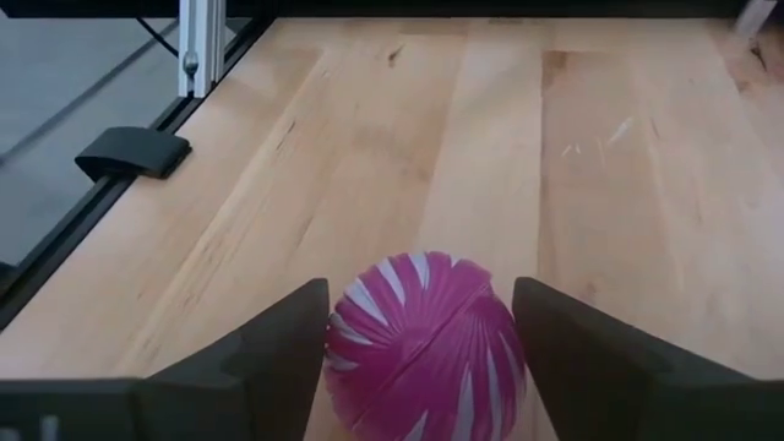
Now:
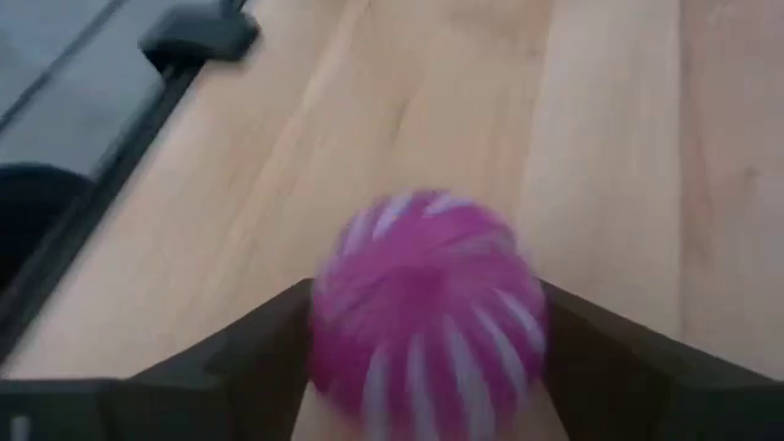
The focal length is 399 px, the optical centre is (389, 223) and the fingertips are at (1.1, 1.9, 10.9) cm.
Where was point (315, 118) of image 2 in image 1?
[235, 219]
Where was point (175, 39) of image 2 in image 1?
[109, 159]
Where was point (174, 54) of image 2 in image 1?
[109, 166]
